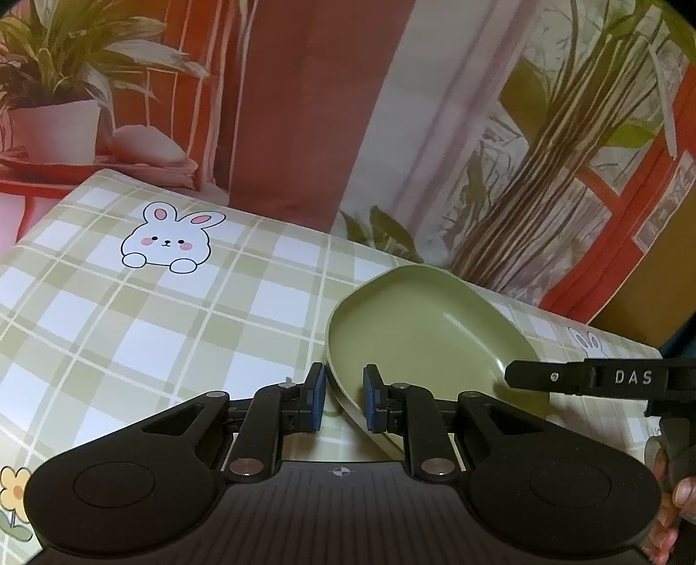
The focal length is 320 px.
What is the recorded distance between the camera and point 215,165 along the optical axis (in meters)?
0.286

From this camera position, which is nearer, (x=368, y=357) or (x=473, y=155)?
(x=368, y=357)

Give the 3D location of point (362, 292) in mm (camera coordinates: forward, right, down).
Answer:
(196, 12, 0)

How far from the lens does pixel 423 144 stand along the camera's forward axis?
10.17 inches

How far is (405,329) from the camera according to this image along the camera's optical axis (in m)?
0.210

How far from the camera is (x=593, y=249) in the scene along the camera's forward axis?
0.303 m

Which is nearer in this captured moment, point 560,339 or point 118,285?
point 118,285

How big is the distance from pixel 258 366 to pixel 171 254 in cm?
10.9

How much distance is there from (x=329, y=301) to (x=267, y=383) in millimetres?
81

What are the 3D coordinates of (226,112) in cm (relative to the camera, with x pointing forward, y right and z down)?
(24.0, -10.1, -15.8)

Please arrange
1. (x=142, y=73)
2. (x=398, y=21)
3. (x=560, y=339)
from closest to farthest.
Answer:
(x=398, y=21) → (x=142, y=73) → (x=560, y=339)

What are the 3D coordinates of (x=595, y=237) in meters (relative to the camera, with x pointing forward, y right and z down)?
(0.291, 0.296, -0.065)

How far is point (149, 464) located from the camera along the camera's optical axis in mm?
53

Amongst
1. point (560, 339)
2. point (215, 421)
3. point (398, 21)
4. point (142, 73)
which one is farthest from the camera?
point (560, 339)

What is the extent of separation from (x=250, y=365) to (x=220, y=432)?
0.098 metres

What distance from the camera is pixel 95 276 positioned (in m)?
0.177

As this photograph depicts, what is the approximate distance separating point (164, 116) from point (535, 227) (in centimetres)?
39.1

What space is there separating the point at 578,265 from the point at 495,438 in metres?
0.368

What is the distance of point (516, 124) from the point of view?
22.7cm

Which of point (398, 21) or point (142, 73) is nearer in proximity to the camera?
point (398, 21)

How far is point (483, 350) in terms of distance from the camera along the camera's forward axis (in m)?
0.218

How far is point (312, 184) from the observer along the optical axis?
0.301 m

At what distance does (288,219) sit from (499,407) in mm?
293
